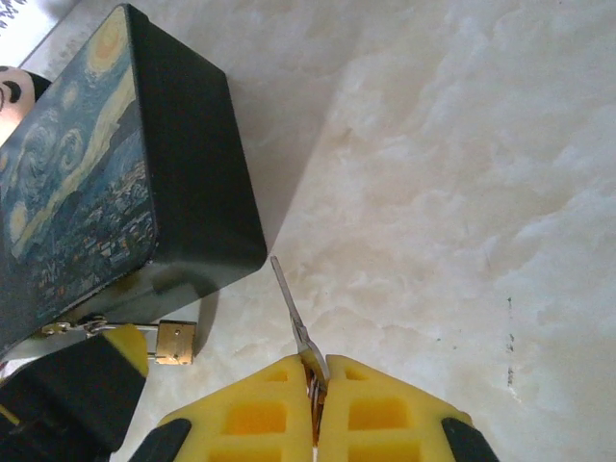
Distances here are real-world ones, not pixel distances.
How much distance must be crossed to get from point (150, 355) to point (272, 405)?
232 millimetres

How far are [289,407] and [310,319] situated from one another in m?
0.160

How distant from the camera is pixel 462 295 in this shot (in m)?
0.181

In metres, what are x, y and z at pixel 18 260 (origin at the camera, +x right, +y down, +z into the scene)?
(-0.208, 0.018, 0.269)

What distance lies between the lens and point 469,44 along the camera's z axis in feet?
0.645

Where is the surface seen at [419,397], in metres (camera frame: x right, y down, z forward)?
(0.021, 0.030, 0.070)

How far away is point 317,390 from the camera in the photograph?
0.074m

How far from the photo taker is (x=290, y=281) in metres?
0.239

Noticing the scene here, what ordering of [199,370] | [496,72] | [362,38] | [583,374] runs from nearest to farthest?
1. [583,374]
2. [496,72]
3. [362,38]
4. [199,370]

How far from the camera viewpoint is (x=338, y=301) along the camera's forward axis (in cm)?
21.7

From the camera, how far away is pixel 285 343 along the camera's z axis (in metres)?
0.234

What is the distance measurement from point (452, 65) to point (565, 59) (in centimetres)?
5.1

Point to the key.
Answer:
(289,303)

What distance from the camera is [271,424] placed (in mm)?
72

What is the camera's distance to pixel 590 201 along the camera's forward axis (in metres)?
0.158

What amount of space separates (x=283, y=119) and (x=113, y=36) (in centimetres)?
11.8

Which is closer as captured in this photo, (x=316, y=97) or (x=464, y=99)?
(x=464, y=99)

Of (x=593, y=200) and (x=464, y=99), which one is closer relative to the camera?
(x=593, y=200)
